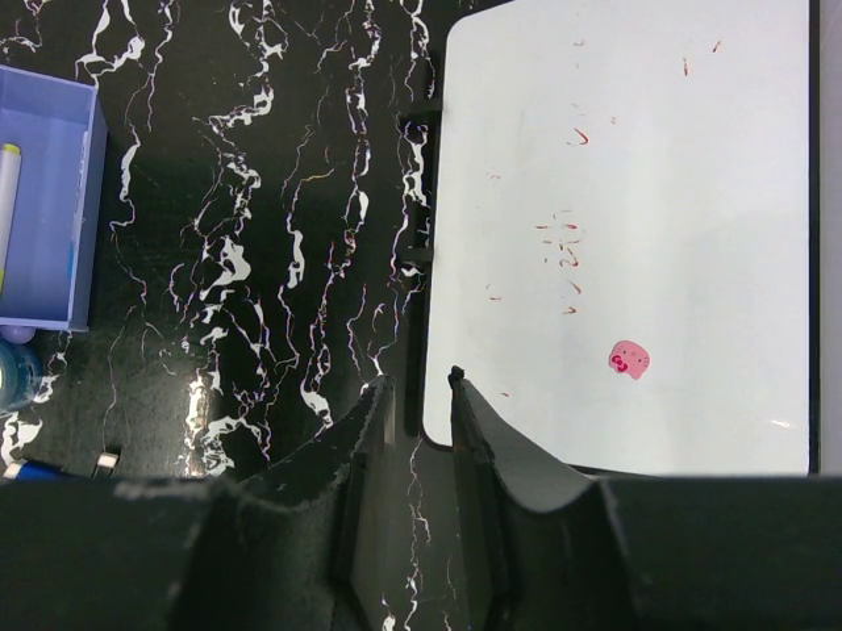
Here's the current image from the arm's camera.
is the purple bin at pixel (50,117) left of the jaws yes
For the next grasp on the pink sticker, shift left or shift right? right
How far ahead of the fingertips, in the direction they point, is the pink sticker? Round it. 6 in
Tell me the along-axis distance from the gripper's tips to the purple bin. Round it. 12 in
How far do the fingertips need to slide left or right to match up with the white board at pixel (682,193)? Round it. 8 in to the right
